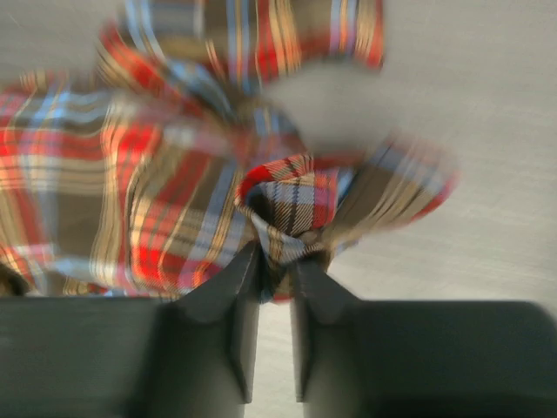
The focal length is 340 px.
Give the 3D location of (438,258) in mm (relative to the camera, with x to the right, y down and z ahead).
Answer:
(140, 44, 301)

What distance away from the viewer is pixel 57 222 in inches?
9.06

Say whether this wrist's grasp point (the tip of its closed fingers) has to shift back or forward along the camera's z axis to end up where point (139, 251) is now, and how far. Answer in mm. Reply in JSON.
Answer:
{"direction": "forward", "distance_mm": 49}

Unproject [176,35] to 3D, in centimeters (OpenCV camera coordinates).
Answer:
(-8.5, -14.2, 27.7)

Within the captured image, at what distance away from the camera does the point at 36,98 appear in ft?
0.810

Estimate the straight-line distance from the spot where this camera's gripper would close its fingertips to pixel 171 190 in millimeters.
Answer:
86

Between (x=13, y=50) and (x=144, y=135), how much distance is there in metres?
0.235

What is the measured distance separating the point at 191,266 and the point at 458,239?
232 mm

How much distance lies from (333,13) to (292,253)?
0.739 ft

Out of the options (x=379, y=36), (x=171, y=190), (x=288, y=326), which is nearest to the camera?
(x=171, y=190)

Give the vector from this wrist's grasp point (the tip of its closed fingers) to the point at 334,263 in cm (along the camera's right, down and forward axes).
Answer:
(5.3, 3.2, 16.2)

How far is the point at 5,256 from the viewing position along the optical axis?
0.806 ft

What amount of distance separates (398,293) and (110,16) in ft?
1.215

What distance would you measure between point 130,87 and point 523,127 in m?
0.329

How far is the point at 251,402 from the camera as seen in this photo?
32.9 centimetres

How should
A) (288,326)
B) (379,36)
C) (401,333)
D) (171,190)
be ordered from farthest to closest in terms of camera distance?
1. (288,326)
2. (379,36)
3. (171,190)
4. (401,333)

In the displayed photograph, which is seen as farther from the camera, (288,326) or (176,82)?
(288,326)

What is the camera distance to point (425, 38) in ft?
0.950

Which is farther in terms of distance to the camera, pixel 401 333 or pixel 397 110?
pixel 397 110

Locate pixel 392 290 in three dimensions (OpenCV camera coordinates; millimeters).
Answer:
(101, 74, 307)

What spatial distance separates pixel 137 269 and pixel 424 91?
0.266m

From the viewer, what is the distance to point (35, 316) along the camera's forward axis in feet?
0.112

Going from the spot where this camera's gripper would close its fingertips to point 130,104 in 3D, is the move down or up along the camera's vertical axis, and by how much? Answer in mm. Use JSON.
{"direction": "up", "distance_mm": 90}

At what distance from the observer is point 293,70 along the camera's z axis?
300 millimetres

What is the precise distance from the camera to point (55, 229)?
0.230 metres

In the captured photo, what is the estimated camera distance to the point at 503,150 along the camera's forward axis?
11.37 inches
